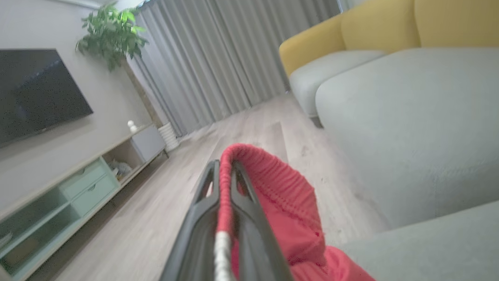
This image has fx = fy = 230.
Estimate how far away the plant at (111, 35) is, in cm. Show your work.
Actual size ~ 75.6 cm
Opposite edges: (80, 51), (135, 24)
Size in pixels = sqrt((135 - 80)**2 + (51 - 24)**2) = 61 px
Depth = focal length * actual size / size in pixels = 230 * 75.6 / 61 = 285.0 cm
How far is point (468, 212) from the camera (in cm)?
29.0
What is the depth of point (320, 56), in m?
2.41
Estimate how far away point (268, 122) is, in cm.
241.2
